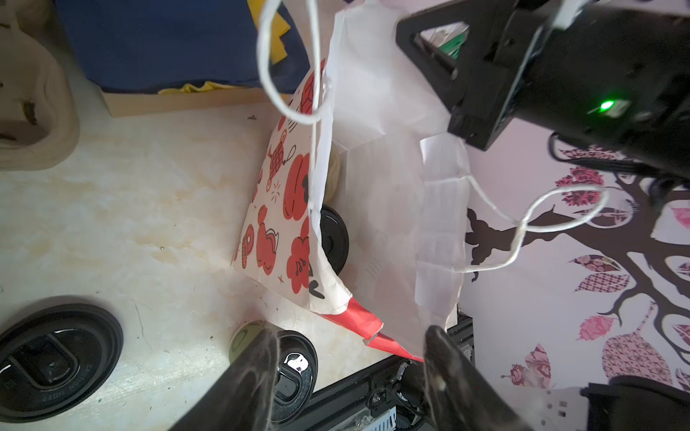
**More than 10 centimetres between the camera and point 392,46?**
Yes.

**which one is more distant point 601,342 or point 506,198
Reply in plain English.**
Farther: point 506,198

**Which is nearer to the camera, would you say: point 451,92 or point 153,208? Reply in plain English.**
That's point 451,92.

**I want to know how far point 80,150 is from the camera. Reply in plain English.**
Maybe 25.6 centimetres.

**How far does point 601,342 sit from point 80,150? Reply in plain English.**
The distance is about 91.8 centimetres.

**How far apart, point to point, are point 201,23 and point 392,46? Reply in plain English.**
Straight line: 25.5 centimetres.

**Would you say point 201,23 sits under 43 centimetres away from the camera?**
Yes.

**what is distance between point 153,208 and point 506,198
Reply in plain English.**
Looks like 76.3 centimetres.

